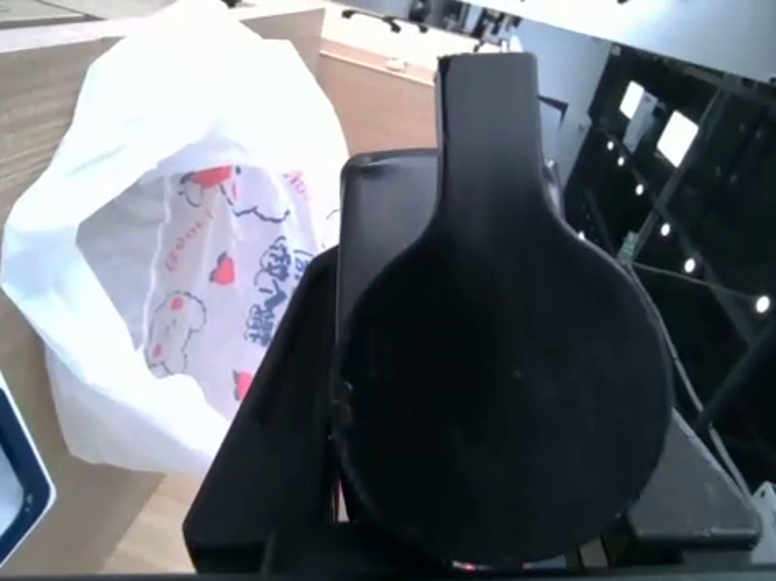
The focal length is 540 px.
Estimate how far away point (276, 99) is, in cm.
34.1
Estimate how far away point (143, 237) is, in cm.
41.9
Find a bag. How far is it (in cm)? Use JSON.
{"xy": [171, 245], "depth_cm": 46.6}
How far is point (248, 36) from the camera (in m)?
0.298
